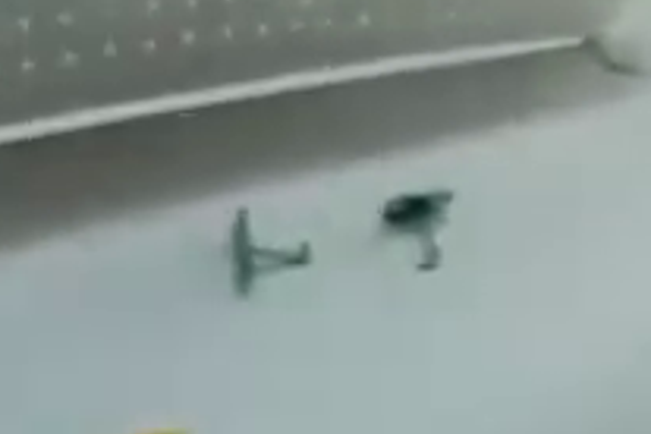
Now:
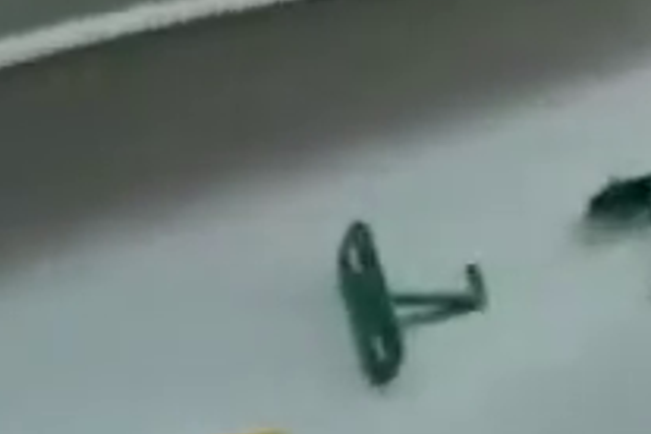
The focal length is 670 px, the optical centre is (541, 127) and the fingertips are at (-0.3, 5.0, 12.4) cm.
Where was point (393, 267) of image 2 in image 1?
[256, 232]
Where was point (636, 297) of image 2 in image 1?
[406, 265]
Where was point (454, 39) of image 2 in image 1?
[320, 122]
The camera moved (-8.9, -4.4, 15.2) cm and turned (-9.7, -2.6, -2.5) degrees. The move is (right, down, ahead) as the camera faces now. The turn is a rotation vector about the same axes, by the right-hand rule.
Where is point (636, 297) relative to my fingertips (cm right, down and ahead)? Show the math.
Same point in image 1: (406, 265)
Lens distortion: small
With the camera's turn undone = (406, 265) rotated by (9.7, 2.6, 2.5) degrees = (436, 144)
Disparity in x = 436 − 636 = -200 px
Pixels from centre = 436 − 541 = -105 px
Depth = (focal length × move right − pixels from centre × move ahead) ÷ disparity = (670 × (-8.9) − (-105) × 15.2) ÷ (-200) = (-5963 − (-1596)) ÷ (-200) = -4367 ÷ (-200) = 21.8 cm
Right of the camera ≈ 3.2 cm
Down from the camera ≈ 5.7 cm
Offset = (right, down, depth) − fingertips = (3.2, 5.7, 21.8) − (-0.3, 5.0, 12.4) = (3.5, 0.7, 9.4) cm
Between the fingers? no
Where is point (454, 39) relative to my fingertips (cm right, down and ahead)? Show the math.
Same point in image 1: (320, 122)
Lens distortion: too large to triangulate
Estimated depth ≈ 27.0 cm
Right of the camera = (x − centre x) × depth ÷ focal length = (454 − 541) × 27.0 ÷ 670 = -3.5 cm
Down from the camera = (y − centre y) × depth ÷ focal length = (39 − 127) × 27.0 ÷ 670 = -3.5 cm
Offset = (right, down, depth) − fingertips = (-3.5, -3.5, 27.0) − (-0.3, 5.0, 12.4) = (-3.2, -8.5, 14.6) cm
Between the fingers? no
